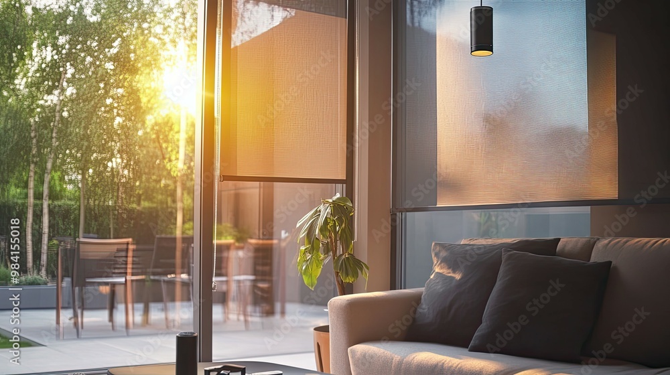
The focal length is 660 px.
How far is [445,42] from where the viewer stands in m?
4.18

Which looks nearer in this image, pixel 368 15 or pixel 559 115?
pixel 559 115

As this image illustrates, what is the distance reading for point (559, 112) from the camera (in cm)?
340

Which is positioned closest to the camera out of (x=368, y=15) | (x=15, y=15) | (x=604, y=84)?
(x=604, y=84)

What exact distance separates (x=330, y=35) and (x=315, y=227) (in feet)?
4.60

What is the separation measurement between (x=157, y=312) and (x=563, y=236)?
8.08 ft

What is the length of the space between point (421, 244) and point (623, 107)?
1.64m

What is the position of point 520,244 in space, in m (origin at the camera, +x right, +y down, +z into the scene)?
(0.87, 0.27, 3.12)

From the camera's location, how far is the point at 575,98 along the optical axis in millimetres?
3314

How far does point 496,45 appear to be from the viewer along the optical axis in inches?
149

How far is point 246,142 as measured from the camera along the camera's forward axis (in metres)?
4.18

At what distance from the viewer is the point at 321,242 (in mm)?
4016

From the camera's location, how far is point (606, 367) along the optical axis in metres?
2.45

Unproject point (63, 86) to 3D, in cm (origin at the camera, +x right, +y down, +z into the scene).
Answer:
(-157, -58, 383)

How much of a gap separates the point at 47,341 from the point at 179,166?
128 cm

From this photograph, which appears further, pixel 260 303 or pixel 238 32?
pixel 260 303

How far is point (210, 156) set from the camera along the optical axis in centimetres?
410

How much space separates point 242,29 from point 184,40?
1.27 ft

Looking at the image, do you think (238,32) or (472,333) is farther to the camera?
(238,32)

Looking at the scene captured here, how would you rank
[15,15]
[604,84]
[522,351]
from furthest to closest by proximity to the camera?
1. [15,15]
2. [604,84]
3. [522,351]

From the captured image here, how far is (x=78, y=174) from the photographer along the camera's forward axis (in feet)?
12.6

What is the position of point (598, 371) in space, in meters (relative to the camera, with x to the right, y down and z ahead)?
(0.94, 0.65, 2.35)

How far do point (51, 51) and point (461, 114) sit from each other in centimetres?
242
